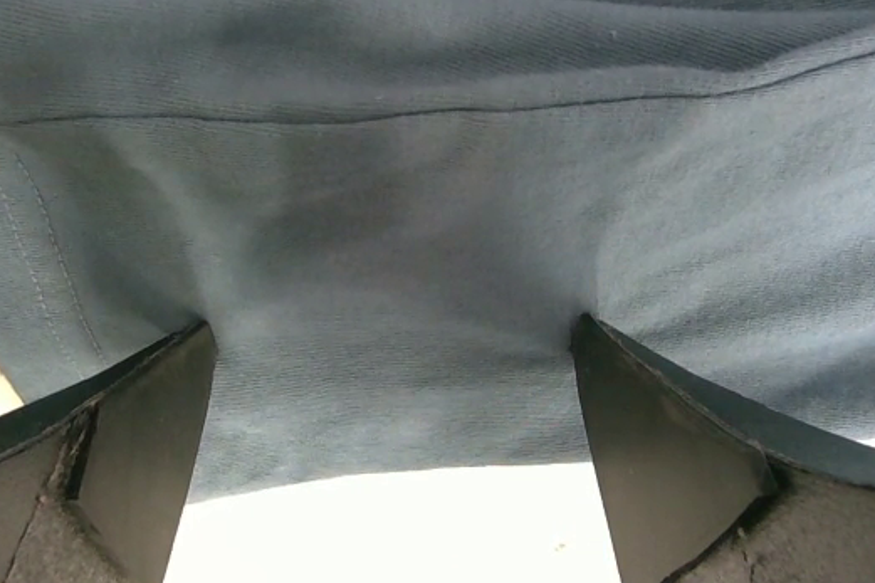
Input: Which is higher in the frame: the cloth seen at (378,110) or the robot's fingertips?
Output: The cloth seen at (378,110)
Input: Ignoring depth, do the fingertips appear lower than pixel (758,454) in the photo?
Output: No
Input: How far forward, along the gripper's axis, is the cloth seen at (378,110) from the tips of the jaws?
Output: Roughly 14 millimetres
